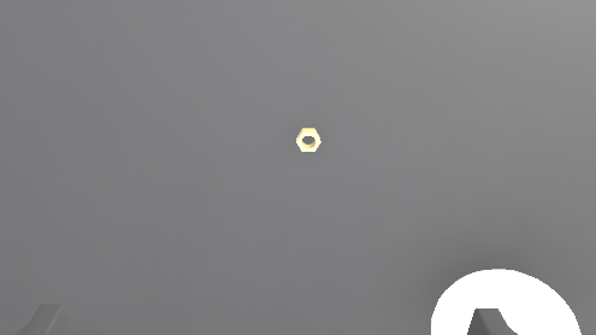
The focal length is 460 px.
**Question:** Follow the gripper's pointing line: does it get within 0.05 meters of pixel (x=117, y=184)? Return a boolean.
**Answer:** false

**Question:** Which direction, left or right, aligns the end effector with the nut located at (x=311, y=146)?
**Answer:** It's right for the nut located at (x=311, y=146).

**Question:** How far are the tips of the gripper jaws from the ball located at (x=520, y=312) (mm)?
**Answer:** Looks like 142 millimeters.

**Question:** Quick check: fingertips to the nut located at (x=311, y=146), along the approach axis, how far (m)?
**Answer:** Approx. 0.114 meters.

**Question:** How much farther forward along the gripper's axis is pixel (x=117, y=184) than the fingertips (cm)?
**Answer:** It's 12.0 centimeters.

